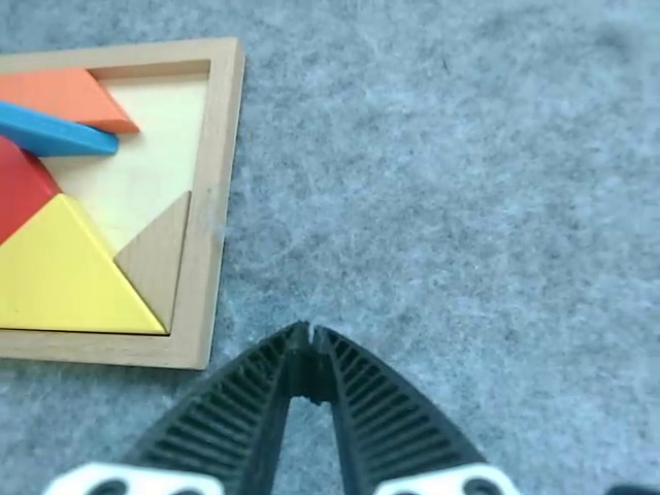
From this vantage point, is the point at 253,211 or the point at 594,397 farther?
the point at 253,211

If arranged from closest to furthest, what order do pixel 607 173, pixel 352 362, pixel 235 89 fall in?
pixel 352 362
pixel 607 173
pixel 235 89

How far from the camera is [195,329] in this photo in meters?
0.146

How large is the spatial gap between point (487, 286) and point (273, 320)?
0.223 feet

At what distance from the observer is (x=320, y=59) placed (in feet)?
0.569

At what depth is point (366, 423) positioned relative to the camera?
91 millimetres

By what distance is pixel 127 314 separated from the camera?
0.150 metres

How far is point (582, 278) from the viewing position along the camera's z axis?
0.139 meters

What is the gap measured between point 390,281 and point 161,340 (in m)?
0.074

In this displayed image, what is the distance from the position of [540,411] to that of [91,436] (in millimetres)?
138

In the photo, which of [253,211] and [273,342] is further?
[253,211]

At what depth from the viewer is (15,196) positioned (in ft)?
0.551

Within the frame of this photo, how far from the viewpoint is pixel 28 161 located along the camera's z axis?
0.560 ft

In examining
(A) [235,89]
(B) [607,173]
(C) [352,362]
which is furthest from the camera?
(A) [235,89]

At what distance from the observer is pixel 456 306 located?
5.59 inches

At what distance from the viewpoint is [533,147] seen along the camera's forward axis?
0.492 ft

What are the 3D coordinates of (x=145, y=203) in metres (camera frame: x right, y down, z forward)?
(-0.070, -0.016, 0.167)

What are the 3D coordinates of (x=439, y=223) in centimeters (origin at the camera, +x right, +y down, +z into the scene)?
(3.1, -0.8, 14.9)

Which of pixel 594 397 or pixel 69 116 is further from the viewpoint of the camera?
pixel 69 116

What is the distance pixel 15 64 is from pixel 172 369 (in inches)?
5.58

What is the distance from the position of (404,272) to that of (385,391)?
2.10 inches

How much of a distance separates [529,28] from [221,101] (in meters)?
0.111

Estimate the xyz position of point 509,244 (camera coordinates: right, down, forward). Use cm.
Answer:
(5.2, -0.1, 14.4)
